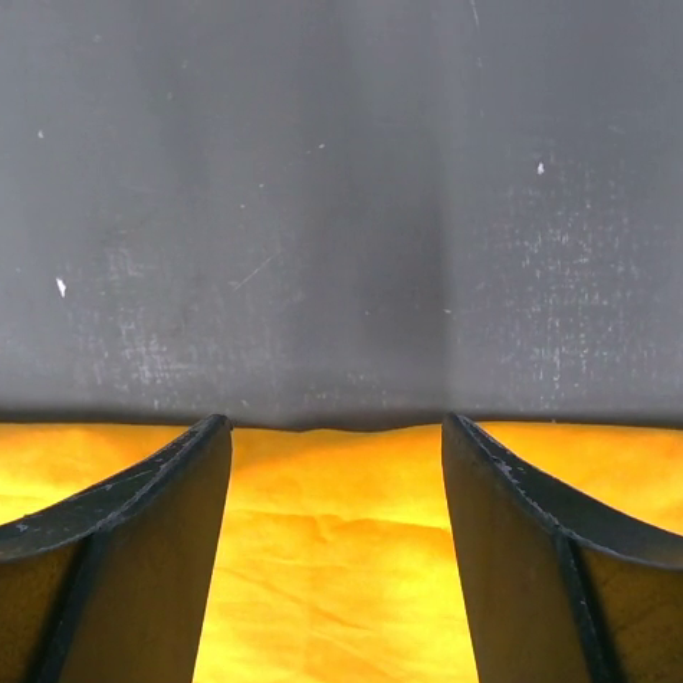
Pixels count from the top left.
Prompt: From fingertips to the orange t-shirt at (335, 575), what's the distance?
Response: About 0.090 meters

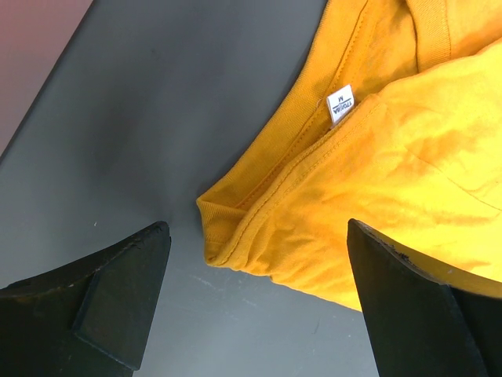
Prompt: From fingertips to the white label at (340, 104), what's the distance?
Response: About 0.076 meters

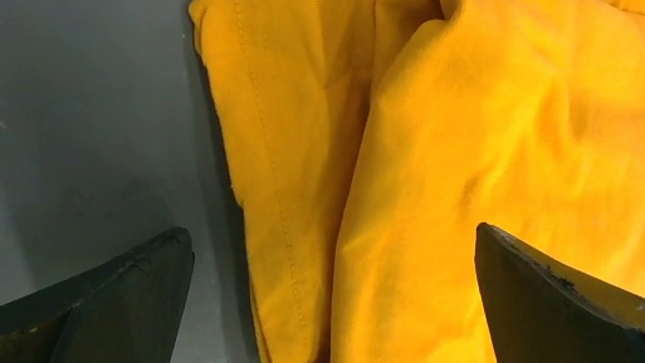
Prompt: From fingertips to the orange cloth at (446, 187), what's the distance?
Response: About 0.044 meters

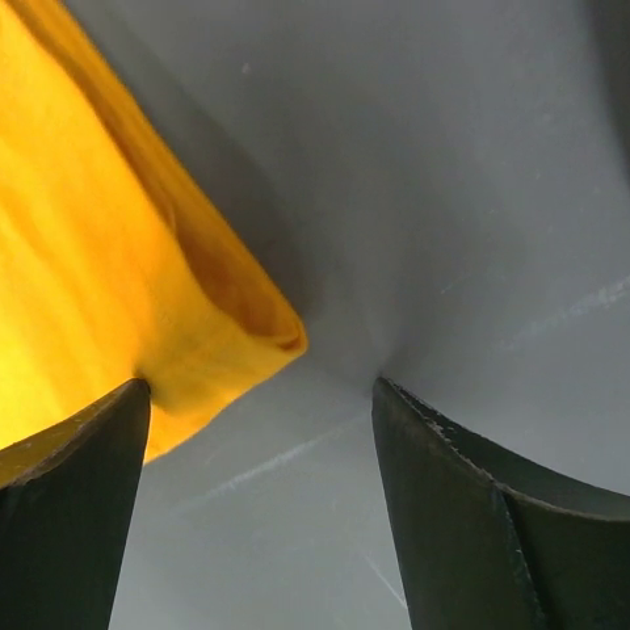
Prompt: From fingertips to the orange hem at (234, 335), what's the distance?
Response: About 0.018 meters

